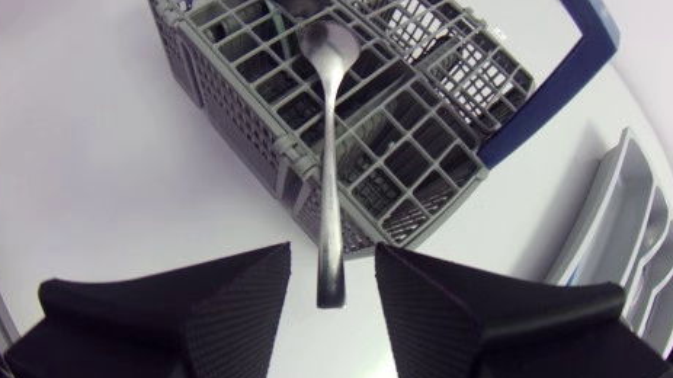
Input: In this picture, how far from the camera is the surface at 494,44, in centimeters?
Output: Around 17.3 cm.
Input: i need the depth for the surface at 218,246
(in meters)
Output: About 0.225 m.
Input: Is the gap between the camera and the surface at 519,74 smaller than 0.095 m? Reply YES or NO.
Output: NO.
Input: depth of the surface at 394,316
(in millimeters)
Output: Maybe 87 mm.
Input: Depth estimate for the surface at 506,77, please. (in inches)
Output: 6.5 in, roughly.
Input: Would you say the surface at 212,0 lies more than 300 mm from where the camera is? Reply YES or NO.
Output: NO.
